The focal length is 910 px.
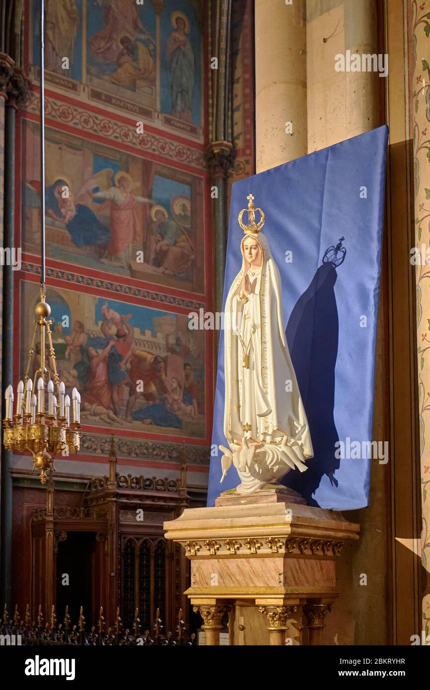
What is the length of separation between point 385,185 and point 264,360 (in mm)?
1405

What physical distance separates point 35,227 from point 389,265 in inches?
372

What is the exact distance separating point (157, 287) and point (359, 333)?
10.6 metres

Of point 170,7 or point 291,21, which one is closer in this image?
point 291,21

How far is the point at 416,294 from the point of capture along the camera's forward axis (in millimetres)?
5473

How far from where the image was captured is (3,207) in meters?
13.8

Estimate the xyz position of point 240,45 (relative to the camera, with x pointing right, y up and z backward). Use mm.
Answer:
(492, 5876, -17844)

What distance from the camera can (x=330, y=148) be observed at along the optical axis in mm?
5914

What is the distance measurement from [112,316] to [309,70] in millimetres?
9070

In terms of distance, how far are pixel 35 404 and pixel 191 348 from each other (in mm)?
6755

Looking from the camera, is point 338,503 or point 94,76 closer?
point 338,503

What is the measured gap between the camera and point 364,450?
5297 millimetres

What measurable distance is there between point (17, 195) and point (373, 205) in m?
9.57

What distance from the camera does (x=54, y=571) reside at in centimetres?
1266

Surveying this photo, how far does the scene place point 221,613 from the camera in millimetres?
5160

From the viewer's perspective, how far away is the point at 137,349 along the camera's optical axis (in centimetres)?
1535

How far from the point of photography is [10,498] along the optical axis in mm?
13055

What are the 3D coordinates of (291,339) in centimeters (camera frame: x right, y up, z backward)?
(49, 3, -587)

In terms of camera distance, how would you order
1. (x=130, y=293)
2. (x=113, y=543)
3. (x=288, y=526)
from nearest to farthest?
(x=288, y=526), (x=113, y=543), (x=130, y=293)

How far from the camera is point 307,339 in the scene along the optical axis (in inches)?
228

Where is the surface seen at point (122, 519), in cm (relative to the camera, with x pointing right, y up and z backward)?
(-135, -254, -1322)

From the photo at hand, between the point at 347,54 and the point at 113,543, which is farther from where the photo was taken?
the point at 113,543

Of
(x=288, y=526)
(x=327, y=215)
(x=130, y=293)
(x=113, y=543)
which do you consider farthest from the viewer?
(x=130, y=293)
